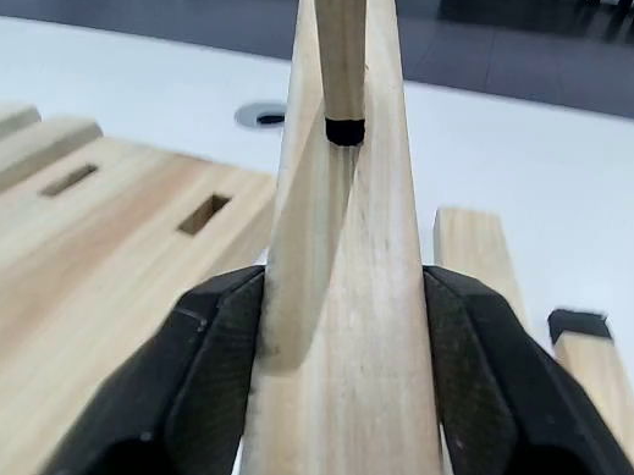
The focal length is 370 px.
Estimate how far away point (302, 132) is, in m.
0.123
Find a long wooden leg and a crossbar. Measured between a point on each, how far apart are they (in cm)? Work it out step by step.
Long wooden leg: pixel (362, 242), depth ≈ 10.3 cm
Crossbar: pixel (338, 22), depth ≈ 8.8 cm
Gap in the image plane ≈ 5.2 cm
Depth gap = 10.3 − 8.8 = 1.5 cm
Total distance = √(gap in the image plane² + depth gap²) = √(5.2² + 1.5²) = 5.4 cm
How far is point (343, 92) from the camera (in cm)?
10.5
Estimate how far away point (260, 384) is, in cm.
8.4
